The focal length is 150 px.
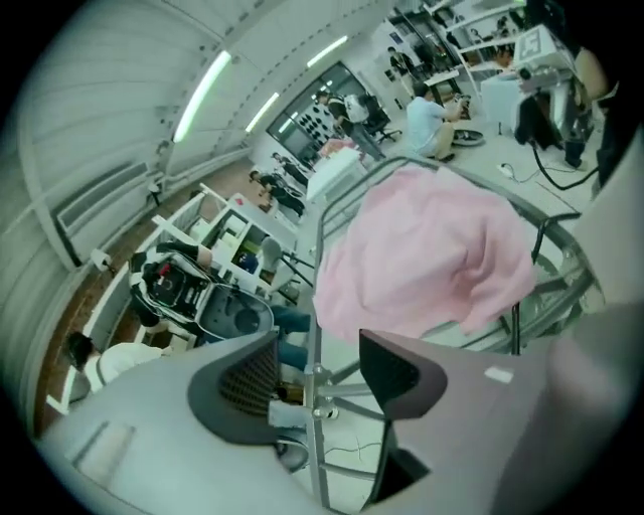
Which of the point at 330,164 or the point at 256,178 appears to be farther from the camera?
the point at 256,178

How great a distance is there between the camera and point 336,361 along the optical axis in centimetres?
113.3

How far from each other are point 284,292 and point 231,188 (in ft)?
10.109

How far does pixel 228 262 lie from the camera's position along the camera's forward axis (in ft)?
5.450

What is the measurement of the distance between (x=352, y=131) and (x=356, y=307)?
120.82 inches

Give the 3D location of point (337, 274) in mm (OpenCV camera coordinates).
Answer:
(36, 38, 340)

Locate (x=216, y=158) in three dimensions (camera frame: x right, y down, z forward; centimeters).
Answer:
(-241.6, -228.9, 273.0)

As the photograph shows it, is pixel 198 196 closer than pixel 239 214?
Yes

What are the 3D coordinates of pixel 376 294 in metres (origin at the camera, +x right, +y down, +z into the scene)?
(0.094, 0.063, 0.246)

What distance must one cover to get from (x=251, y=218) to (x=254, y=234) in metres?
0.280

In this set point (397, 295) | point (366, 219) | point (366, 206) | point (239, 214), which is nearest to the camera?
point (397, 295)

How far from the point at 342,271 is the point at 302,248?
250.0 cm

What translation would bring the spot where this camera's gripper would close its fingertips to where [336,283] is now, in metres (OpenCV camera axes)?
(0.024, 0.003, 0.215)

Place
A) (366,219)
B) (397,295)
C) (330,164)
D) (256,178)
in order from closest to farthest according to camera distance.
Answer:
(397,295) < (366,219) < (330,164) < (256,178)

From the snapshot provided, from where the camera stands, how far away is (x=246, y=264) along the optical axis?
1926 millimetres

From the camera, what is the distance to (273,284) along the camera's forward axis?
1.747m

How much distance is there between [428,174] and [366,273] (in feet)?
0.911

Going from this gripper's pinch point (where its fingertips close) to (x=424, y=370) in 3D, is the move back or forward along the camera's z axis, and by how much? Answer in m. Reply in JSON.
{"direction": "back", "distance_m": 0.057}

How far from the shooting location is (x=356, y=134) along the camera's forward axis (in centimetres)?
223.2

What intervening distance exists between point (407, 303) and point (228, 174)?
4819 millimetres

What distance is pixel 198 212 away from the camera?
84.64 inches

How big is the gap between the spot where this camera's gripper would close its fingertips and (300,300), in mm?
1950

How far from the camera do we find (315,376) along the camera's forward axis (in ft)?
0.747

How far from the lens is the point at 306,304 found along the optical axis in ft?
6.028

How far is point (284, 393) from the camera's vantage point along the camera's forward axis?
100.8 cm

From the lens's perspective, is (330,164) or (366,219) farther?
(330,164)

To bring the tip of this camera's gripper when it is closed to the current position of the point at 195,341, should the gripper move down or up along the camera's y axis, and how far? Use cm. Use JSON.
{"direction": "down", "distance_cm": 66.9}
